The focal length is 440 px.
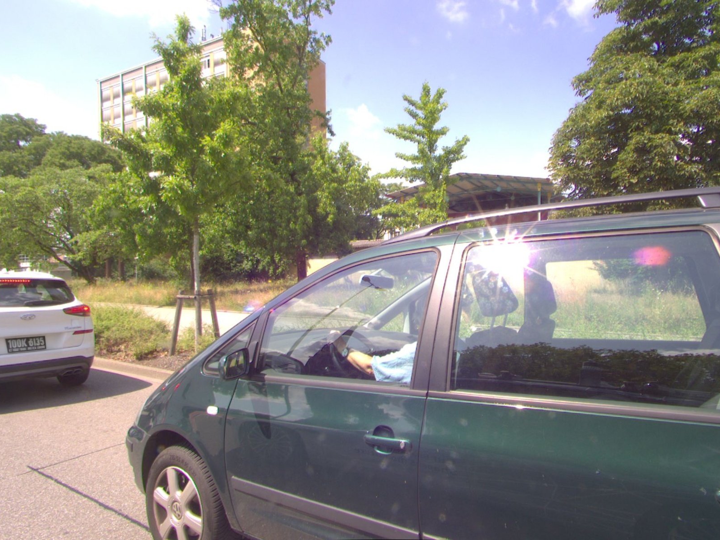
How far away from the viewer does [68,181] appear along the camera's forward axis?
28214 mm

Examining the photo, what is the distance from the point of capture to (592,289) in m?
1.32

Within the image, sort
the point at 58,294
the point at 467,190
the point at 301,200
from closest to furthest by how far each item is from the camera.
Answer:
the point at 58,294, the point at 301,200, the point at 467,190

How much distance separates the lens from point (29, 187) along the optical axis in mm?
26874

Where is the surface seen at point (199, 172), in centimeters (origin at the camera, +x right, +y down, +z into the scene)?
(-300, -177, 856)

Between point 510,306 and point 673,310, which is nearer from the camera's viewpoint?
point 673,310

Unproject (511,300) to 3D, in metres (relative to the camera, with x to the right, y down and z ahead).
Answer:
(0.54, 0.11, 1.54)

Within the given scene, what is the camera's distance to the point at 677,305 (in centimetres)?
139

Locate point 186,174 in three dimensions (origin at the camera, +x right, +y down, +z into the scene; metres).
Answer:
(-3.08, -1.63, 8.13)

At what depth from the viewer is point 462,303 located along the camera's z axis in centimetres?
156

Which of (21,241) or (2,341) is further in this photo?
(21,241)

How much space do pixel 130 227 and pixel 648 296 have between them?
21528 mm

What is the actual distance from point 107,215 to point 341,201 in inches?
403

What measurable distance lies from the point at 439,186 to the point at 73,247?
2695 centimetres

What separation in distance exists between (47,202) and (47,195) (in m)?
0.71

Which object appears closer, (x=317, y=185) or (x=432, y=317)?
(x=432, y=317)

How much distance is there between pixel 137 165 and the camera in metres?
7.39

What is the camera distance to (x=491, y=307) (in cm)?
167

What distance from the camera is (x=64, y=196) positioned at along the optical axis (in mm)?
29499

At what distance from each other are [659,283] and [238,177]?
7.87 metres

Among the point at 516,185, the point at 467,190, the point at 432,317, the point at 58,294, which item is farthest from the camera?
the point at 467,190

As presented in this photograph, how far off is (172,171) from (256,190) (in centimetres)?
153

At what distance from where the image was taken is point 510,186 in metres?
44.4
